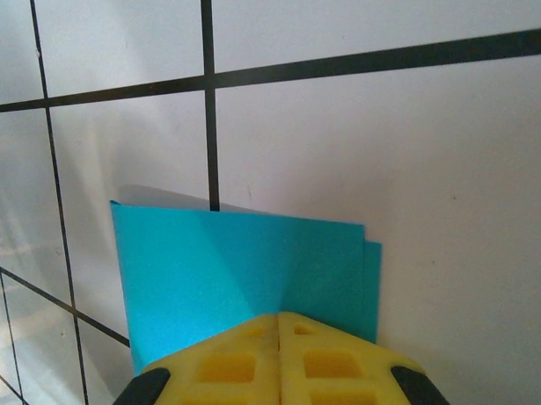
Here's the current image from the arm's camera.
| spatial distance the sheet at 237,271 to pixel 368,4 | 73 mm. |
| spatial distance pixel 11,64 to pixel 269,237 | 163 mm. |
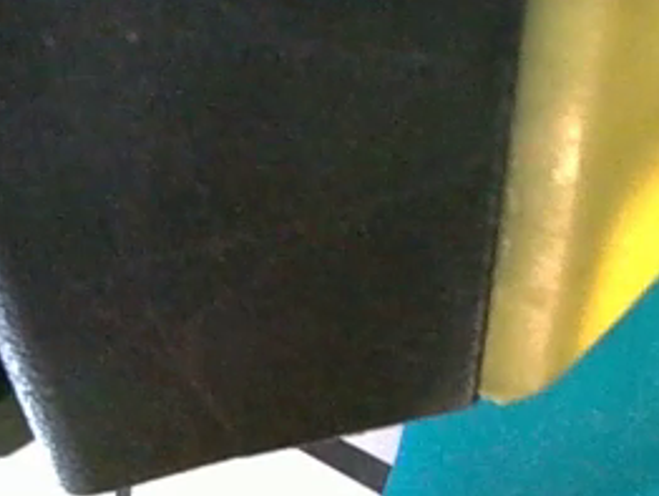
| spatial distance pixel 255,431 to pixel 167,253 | 19 mm. |
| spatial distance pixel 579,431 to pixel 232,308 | 31 mm. |
